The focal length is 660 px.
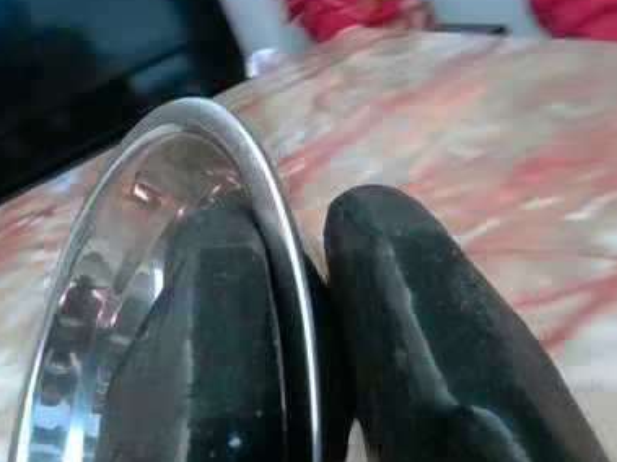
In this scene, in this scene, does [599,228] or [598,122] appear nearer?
[599,228]

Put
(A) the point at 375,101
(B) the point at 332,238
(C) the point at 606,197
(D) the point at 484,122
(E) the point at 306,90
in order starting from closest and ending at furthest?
(B) the point at 332,238, (C) the point at 606,197, (D) the point at 484,122, (A) the point at 375,101, (E) the point at 306,90

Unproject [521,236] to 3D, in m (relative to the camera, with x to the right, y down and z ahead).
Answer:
(0.116, 0.004, 0.369)

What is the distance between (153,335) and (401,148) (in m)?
0.481

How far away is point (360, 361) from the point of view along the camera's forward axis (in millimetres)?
70

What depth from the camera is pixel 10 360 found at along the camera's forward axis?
0.463 meters

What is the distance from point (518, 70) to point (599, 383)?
1.292ft

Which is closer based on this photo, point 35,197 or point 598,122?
point 598,122

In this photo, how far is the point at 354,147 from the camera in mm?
576

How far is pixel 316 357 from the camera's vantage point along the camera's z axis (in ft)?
0.236

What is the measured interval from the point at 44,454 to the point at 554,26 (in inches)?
37.05

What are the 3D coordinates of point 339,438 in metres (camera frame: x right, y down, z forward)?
(0.003, 0.023, 0.072)

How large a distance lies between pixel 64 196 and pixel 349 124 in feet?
1.310

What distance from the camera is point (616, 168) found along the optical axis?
39.5 cm

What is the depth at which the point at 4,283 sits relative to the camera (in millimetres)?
614

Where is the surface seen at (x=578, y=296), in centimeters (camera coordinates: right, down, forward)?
(12.4, 3.1, 31.1)

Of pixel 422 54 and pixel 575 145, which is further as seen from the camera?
pixel 422 54

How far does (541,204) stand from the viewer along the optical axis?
15.33 inches

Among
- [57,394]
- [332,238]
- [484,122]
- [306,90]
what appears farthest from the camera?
[306,90]

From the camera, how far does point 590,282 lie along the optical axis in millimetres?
317

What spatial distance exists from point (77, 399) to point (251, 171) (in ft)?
0.431

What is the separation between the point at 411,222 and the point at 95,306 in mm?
138

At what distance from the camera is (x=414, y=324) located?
0.066m
